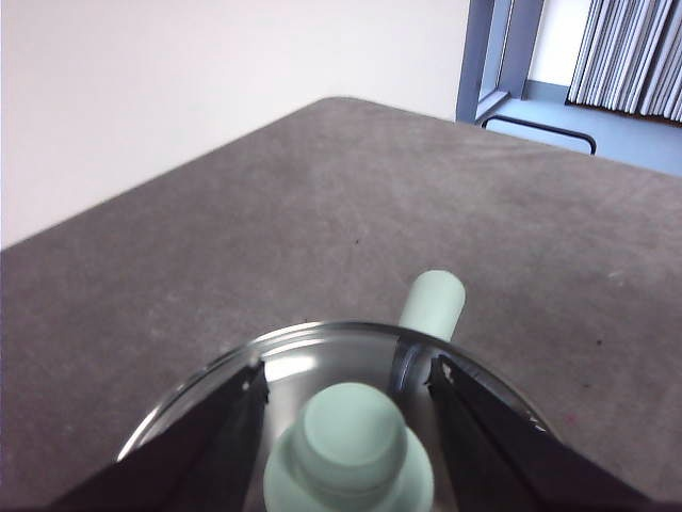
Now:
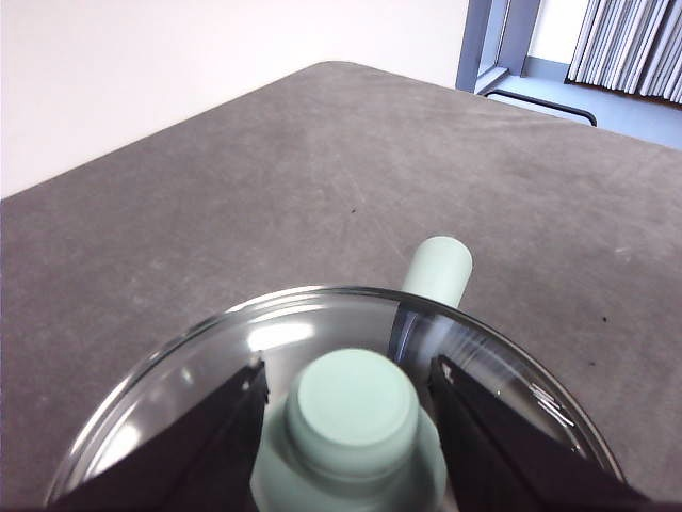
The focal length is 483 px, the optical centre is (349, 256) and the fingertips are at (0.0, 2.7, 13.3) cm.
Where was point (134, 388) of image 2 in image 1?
[163, 419]
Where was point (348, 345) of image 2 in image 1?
[348, 378]
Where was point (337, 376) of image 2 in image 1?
[336, 406]
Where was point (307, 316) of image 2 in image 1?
[312, 349]
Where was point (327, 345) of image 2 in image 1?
[331, 376]
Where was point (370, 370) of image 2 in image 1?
[365, 402]
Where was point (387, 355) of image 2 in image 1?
[384, 386]
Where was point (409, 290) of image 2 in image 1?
[406, 324]
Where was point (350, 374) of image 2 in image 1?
[348, 405]
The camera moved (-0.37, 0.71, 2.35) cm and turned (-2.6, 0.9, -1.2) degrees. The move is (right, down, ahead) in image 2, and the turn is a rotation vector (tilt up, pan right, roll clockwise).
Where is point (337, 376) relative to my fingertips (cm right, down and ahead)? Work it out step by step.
In image 1: (336, 406)
Lens distortion: small
Corrected for the turn = (336, 406) rotated by (2.6, -0.9, 1.2) degrees = (326, 382)
Shift in x = 326 - 337 = -11 px
Pixels from centre = 326 - 349 = -23 px
Depth = (focal length * move right - pixels from centre * move ahead) / shift = (483 * (-0.37) - (-23) * 2.35) / (-11) = (-178.71 - (-54.05)) / (-11) = -124.66 / (-11) = 11.3 cm
Right of the camera = (x - centre x) * depth / focal length = (337 - 349) * 11.3 / 483 = -0.3 cm
Down from the camera = (y - centre y) * depth / focal length = (376 - 256) * 11.3 / 483 = 2.8 cm
From the fingertips = (right, down, depth) - fingertips = (-0.3, 2.8, 11.3) - (0.0, 2.7, 13.3) = (-0.3, 0.1, -2.0) cm
Would closing now pinch that exact spot? yes
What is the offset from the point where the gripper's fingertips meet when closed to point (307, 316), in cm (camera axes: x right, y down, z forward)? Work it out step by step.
In image 1: (312, 349)
Lens distortion: small
Corrected for the turn = (312, 349) rotated by (2.6, -0.9, 1.2) degrees = (303, 326)
Shift in y = 326 - 316 = 10 px
Pixels from centre = 326 - 256 = 70 px
Depth = (focal length * move down - pixels from centre * move ahead) / shift = (483 * 0.71 - 70 * 2.35) / 10 = (342.93 - 164.5) / 10 = 178.43 / 10 = 17.8 cm
Right of the camera = (x - centre x) * depth / focal length = (307 - 349) * 17.8 / 483 = -1.5 cm
Down from the camera = (y - centre y) * depth / focal length = (316 - 256) * 17.8 / 483 = 2.2 cm
From the fingertips = (right, down, depth) - fingertips = (-1.5, 2.2, 17.8) - (0.0, 2.7, 13.3) = (-1.5, -0.5, 4.5) cm
Would closing now pinch that exact spot? no
